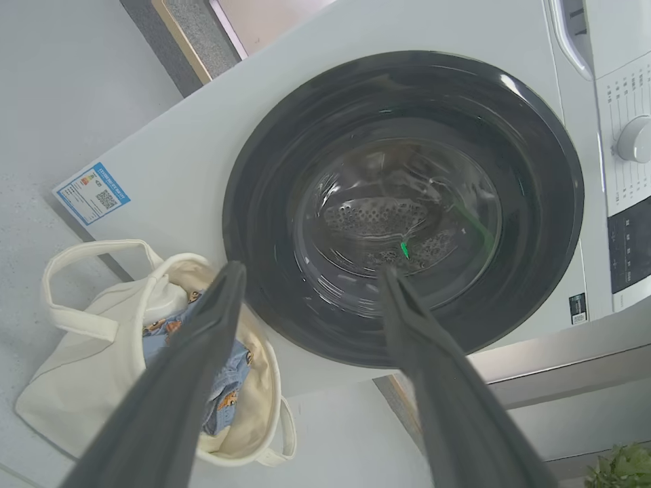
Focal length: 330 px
Q: Depth comparison between the spot at pixel [312, 331] and the door located at [538, 204]: which is farther? Format: JSON
A: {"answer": "spot at pixel [312, 331]"}
Q: Distance of the door located at [538, 204] relative to the dial located at [640, 138] (cm)? Format: JSON
A: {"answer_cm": 13.5}
Q: How far is the dial located at [640, 138] from where the picture was taken (cm)? Format: JSON
A: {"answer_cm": 39.4}
Q: How far into the scene is the spot at pixel [643, 402], counting from the camera (cm)? Format: JSON
A: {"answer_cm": 176.4}
Q: Please tell me the depth of the spot at pixel [346, 466] as seen from the camera. Measure in cm. Format: JSON
A: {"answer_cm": 117.1}
Q: Length of the straight line joining the spot at pixel [602, 260] and the spot at pixel [188, 186] (cm)? Format: JSON
A: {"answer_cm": 64.4}
